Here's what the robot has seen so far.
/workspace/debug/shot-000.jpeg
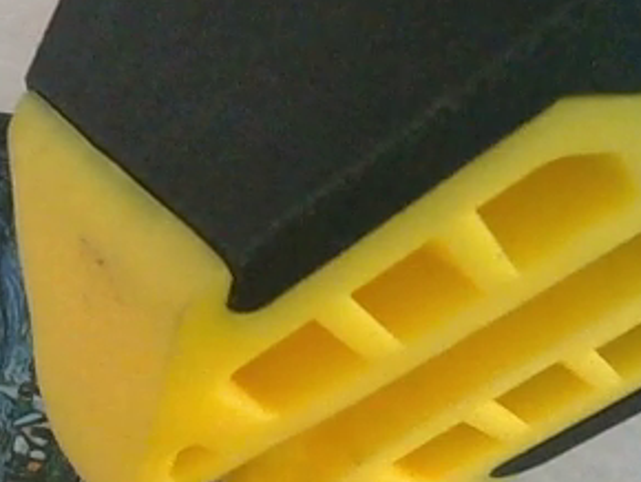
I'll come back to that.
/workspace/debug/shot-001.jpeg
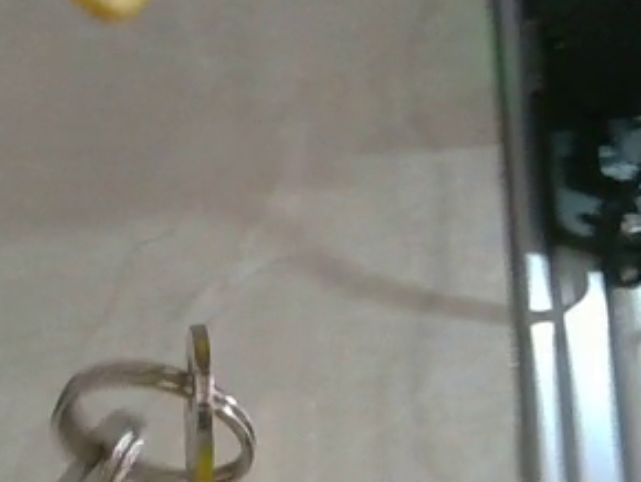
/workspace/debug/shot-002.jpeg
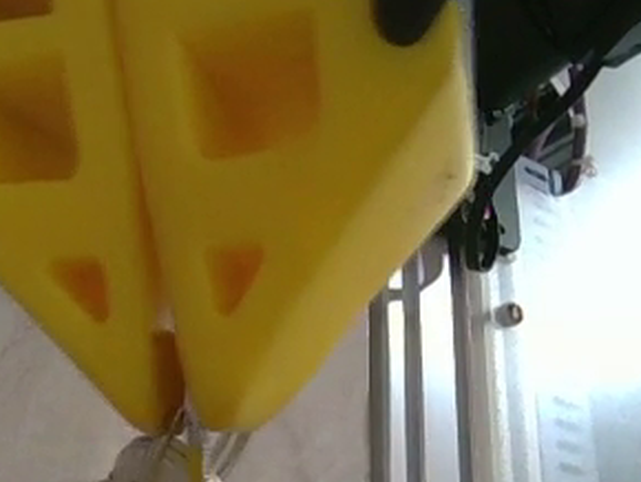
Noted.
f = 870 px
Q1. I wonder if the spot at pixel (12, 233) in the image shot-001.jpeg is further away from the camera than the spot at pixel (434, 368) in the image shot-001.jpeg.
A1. nope

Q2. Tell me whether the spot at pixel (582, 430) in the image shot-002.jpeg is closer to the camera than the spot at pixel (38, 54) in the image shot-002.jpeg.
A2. nope

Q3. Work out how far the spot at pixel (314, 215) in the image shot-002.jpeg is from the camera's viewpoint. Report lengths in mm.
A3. 68 millimetres

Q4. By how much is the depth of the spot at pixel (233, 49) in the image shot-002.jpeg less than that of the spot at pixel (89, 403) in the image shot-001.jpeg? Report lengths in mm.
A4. 197 millimetres

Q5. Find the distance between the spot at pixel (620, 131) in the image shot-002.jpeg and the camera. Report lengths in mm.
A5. 580 millimetres

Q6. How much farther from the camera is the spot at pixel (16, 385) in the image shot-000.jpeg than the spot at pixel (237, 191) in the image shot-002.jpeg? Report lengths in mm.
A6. 120 millimetres

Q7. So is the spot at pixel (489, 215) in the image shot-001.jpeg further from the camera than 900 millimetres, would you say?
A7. nope

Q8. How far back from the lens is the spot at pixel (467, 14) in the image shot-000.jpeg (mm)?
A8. 52 millimetres

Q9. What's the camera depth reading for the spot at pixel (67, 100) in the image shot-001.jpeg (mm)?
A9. 312 millimetres

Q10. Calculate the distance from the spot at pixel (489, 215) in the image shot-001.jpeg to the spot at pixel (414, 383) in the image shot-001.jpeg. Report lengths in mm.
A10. 96 millimetres

